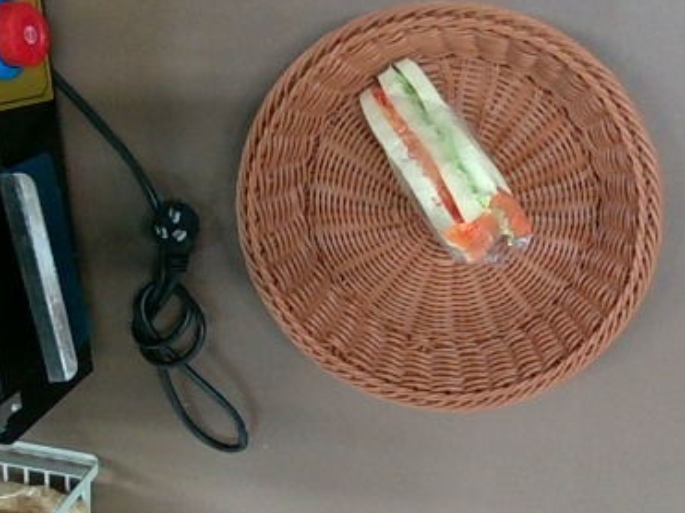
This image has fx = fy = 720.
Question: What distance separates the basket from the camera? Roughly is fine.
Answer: 53 cm

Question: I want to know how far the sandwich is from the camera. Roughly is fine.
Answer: 44 cm

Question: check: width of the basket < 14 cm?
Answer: no

